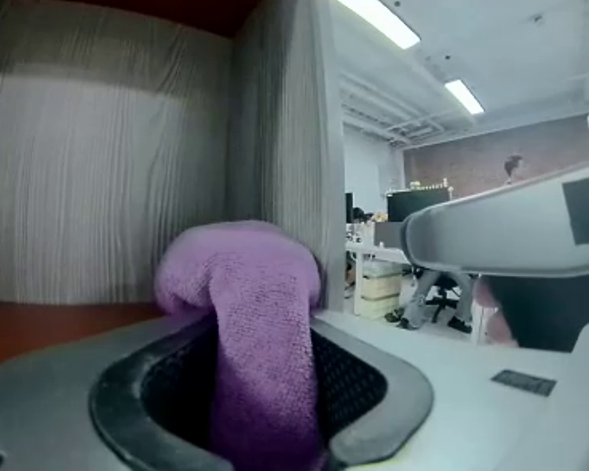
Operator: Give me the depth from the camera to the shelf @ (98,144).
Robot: 14 cm
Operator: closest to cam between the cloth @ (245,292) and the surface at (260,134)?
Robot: The cloth @ (245,292)
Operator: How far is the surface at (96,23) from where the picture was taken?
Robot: 12 cm
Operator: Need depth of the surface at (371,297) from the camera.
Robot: 266 cm
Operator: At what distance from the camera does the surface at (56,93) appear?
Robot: 11 cm
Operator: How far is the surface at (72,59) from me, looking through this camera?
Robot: 11 cm
